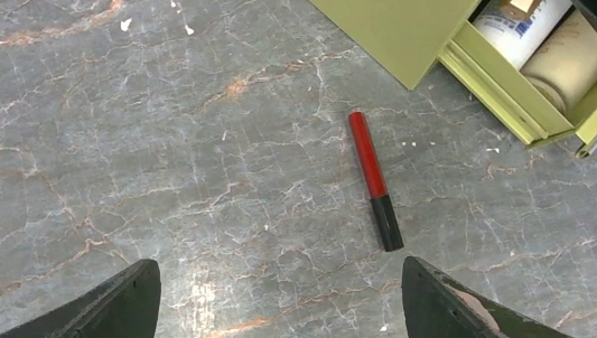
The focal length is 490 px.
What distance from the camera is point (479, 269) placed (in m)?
0.337

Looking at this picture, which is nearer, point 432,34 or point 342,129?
point 432,34

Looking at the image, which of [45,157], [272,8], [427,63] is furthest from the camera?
[272,8]

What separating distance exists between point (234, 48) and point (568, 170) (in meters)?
0.259

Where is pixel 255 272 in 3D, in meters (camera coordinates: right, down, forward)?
(-0.030, 0.072, 0.330)

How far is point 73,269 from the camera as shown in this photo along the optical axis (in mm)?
326

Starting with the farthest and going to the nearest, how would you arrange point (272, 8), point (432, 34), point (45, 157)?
point (272, 8) > point (45, 157) > point (432, 34)

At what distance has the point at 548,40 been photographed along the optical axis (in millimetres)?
330

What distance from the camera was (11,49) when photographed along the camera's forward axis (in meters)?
0.358

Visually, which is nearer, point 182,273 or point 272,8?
point 182,273

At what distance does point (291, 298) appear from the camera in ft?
1.075

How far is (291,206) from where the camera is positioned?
341 millimetres

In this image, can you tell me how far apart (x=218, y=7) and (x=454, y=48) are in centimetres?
17.3

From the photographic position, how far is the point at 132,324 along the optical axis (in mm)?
115

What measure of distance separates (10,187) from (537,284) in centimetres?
37.8

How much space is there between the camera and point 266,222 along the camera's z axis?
0.338 meters

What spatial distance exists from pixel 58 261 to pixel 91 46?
0.159 m

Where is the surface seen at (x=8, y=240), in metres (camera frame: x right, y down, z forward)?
(-0.203, 0.050, 0.328)

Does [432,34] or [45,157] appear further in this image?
[45,157]

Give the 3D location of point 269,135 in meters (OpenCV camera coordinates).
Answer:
(-0.021, -0.023, 0.351)

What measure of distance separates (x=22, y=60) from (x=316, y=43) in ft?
0.711

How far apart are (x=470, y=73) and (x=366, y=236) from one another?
5.09 inches

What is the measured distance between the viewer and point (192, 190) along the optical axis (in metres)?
0.341
